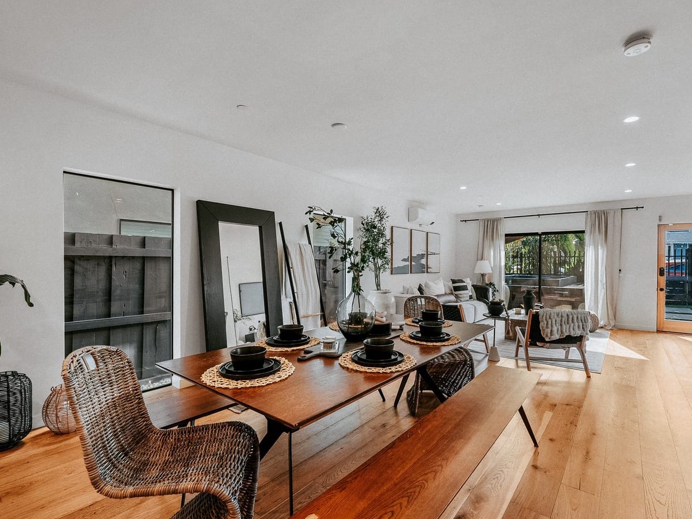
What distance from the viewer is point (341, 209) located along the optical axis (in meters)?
5.35

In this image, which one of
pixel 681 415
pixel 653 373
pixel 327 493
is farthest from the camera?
pixel 653 373

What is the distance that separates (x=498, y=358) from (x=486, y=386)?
229cm

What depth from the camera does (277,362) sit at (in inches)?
65.0

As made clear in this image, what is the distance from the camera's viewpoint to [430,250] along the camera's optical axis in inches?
298

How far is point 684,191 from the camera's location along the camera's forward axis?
5.76 m

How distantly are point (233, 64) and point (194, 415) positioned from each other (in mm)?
2023

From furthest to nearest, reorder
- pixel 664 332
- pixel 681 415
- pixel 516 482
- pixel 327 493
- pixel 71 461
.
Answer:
1. pixel 664 332
2. pixel 681 415
3. pixel 71 461
4. pixel 516 482
5. pixel 327 493

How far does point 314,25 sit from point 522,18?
104 cm

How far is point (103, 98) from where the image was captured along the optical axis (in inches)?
113

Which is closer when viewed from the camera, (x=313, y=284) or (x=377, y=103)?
(x=377, y=103)

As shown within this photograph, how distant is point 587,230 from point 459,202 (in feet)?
8.16

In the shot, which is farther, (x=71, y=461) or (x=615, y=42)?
(x=71, y=461)

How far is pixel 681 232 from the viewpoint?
607cm

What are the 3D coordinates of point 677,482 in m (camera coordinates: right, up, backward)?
(1.84, -1.24, -1.91)

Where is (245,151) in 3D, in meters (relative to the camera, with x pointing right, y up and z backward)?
(-1.07, 1.16, -4.08)

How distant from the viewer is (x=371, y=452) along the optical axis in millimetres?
2270

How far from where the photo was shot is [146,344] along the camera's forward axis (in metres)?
3.44

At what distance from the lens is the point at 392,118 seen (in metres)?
3.12

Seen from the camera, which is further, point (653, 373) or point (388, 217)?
point (388, 217)

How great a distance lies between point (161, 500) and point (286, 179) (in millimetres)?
3421

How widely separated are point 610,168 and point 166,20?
4866 mm

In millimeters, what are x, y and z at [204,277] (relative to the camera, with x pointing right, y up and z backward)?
(-1340, -181, -3617)
